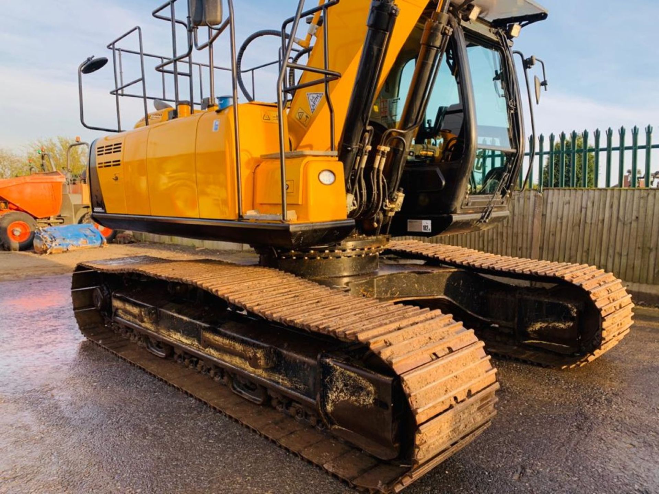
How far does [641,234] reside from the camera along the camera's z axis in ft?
22.1

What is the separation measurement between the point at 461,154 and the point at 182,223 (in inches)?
89.4

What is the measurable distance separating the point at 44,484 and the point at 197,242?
11769 millimetres

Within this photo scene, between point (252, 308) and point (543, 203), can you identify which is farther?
point (543, 203)

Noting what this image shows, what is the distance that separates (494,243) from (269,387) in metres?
5.83

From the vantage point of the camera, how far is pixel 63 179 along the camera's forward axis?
54.5 feet

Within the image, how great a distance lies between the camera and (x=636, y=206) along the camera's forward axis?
6727 mm

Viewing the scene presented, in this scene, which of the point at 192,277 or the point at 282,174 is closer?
the point at 282,174

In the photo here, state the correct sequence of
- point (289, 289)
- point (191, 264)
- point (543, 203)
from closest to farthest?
1. point (289, 289)
2. point (191, 264)
3. point (543, 203)

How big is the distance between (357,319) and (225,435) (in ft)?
4.38

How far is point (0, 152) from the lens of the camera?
29.8m

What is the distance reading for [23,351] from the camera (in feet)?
17.1

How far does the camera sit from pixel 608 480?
2715 mm

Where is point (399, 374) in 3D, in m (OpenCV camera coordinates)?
(0.32, 0.59, 2.34)

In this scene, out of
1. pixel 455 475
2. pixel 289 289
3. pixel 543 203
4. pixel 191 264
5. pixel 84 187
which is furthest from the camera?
pixel 84 187

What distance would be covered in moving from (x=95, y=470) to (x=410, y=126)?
2888 millimetres

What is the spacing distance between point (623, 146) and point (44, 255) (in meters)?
13.3

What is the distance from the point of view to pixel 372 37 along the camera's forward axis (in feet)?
10.3

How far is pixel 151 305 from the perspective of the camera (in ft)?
15.1

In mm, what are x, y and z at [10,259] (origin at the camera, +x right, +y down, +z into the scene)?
(-8024, 307, 12883)

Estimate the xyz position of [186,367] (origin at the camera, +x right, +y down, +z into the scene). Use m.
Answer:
(-1.22, 1.03, 4.37)

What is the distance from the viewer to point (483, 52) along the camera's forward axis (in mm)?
4129

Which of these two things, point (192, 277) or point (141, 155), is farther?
point (141, 155)
